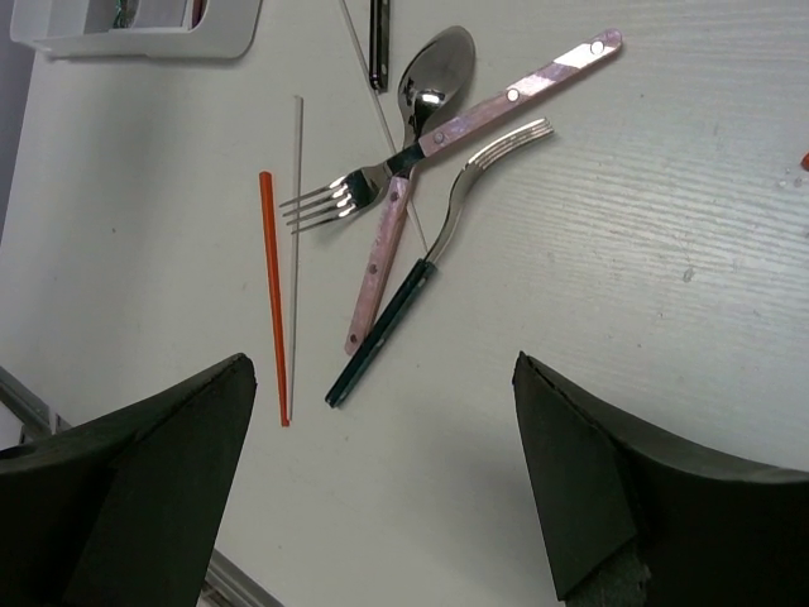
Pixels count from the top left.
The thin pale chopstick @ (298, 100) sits 27.8 cm from the gripper's fingertips.
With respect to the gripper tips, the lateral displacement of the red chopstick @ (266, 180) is 9.9 cm left.
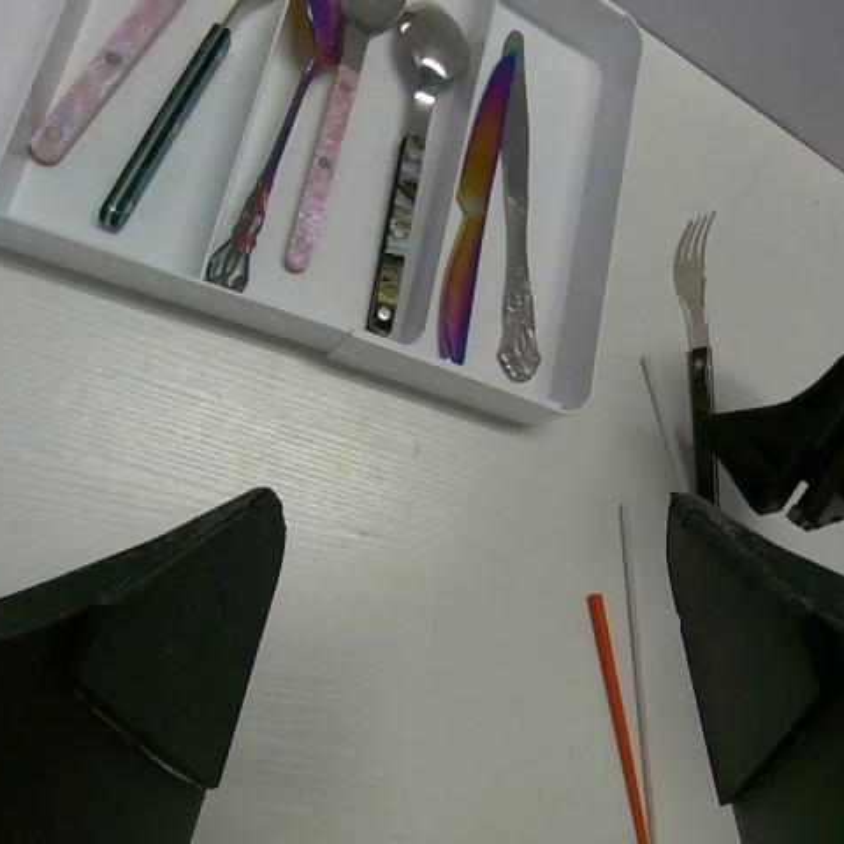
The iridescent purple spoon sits 22.7 cm from the gripper's fingertips.
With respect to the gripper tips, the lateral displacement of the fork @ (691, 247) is 14.2 cm right.
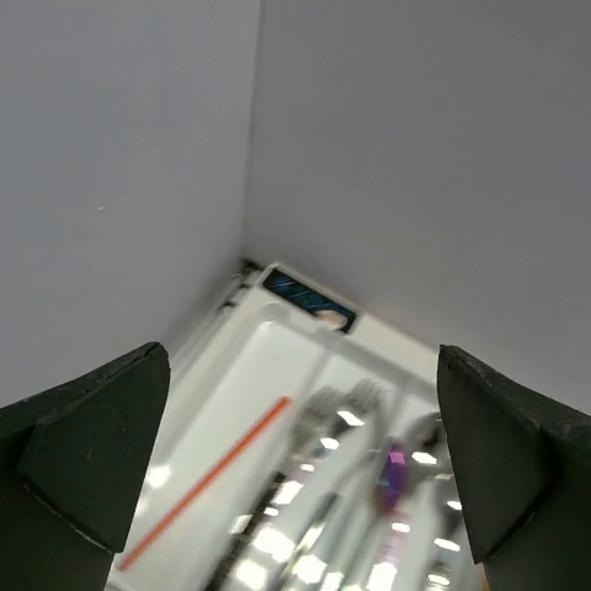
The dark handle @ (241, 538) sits 29.4 cm from the gripper's fingertips.
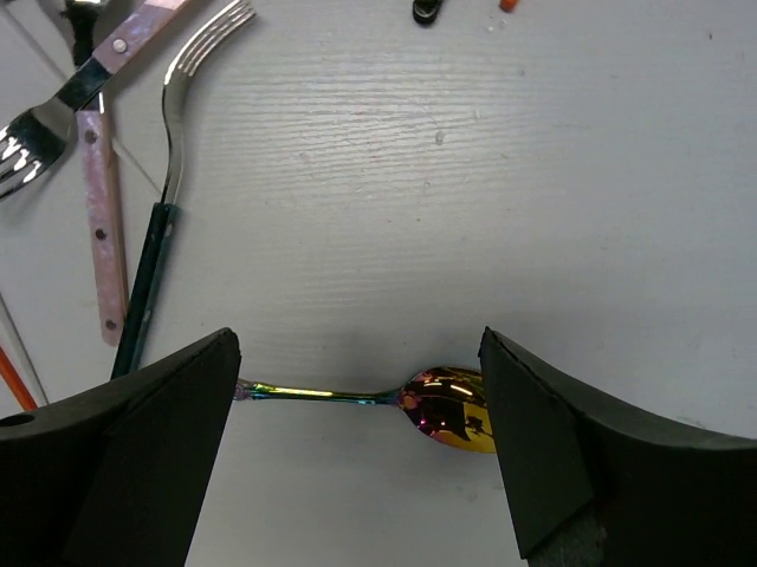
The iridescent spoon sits 8.5 cm from the gripper's fingertips.
